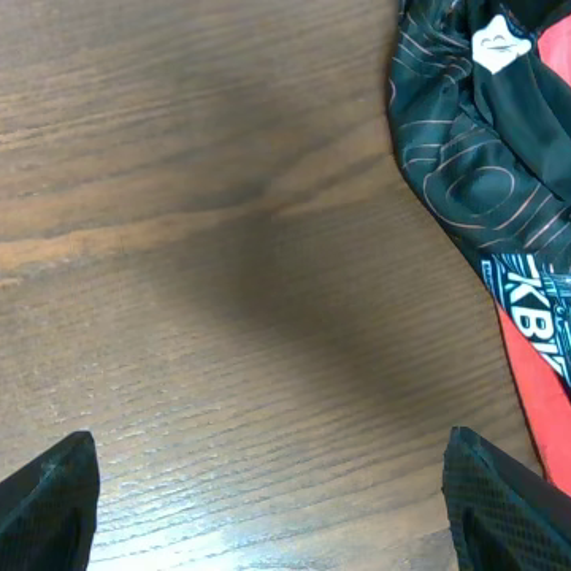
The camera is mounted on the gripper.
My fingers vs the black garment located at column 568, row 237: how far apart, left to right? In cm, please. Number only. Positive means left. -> -15.4
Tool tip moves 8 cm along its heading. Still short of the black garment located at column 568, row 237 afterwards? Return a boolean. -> True
